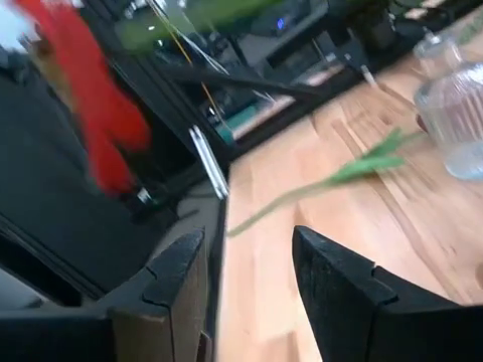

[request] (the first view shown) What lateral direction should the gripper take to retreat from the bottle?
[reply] Left
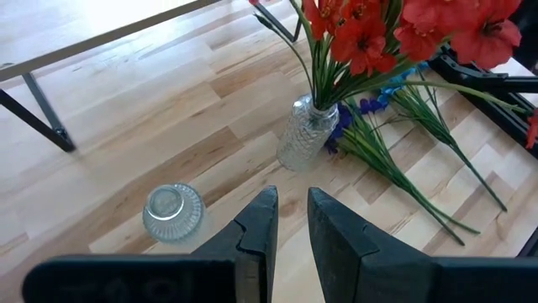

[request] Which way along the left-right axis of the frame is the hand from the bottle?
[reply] Right
